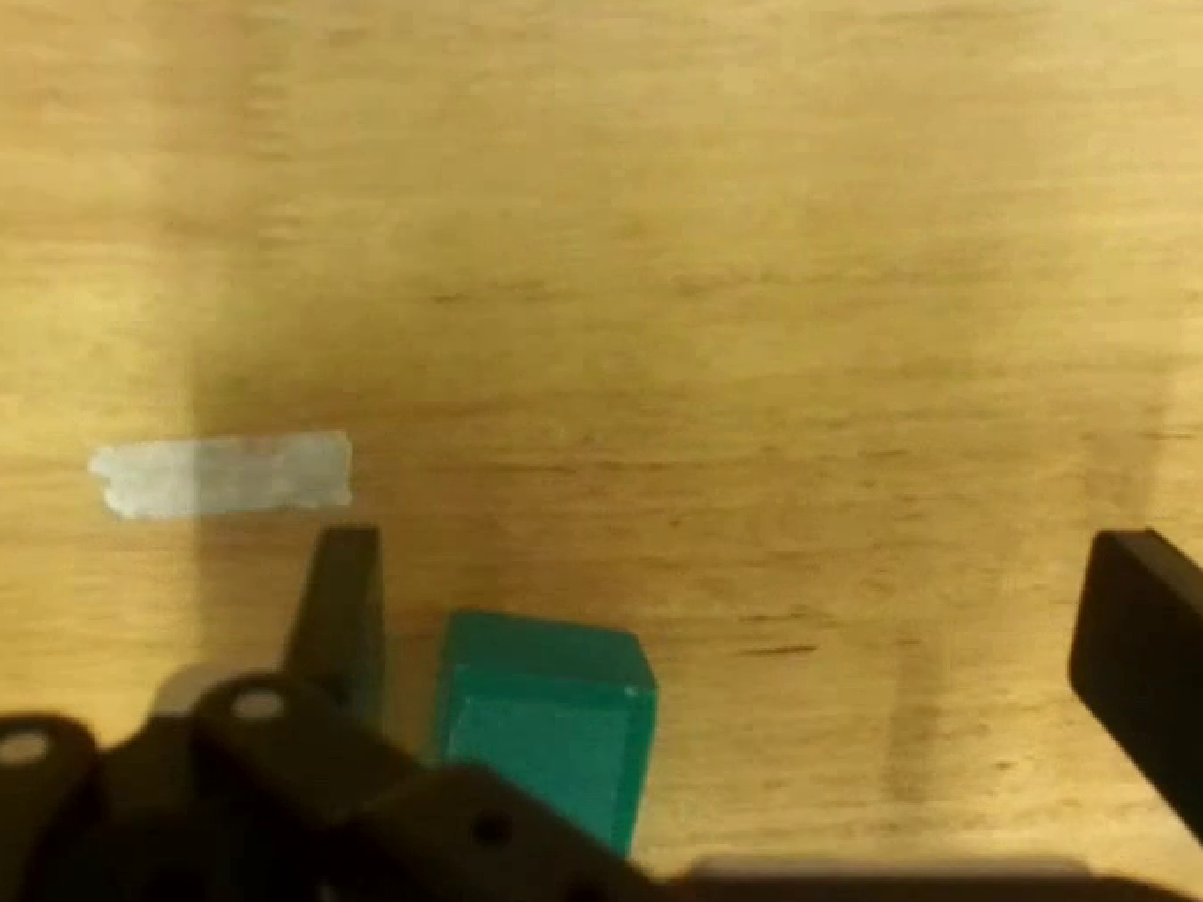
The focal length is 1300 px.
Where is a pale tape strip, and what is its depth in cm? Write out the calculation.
Pixel: (226, 477)
Endpoints: (98, 483), (351, 470)
Size in the image = √((351 - 98)² + (483 - 470)²) = 253 px
Actual size ≈ 4.1 cm
Distance = focal length · actual size / size in the image = 1300 · 4.1 / 253 = 21.1 cm
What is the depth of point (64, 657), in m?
0.217
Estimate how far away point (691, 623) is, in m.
0.220
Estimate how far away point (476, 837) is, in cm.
9.0
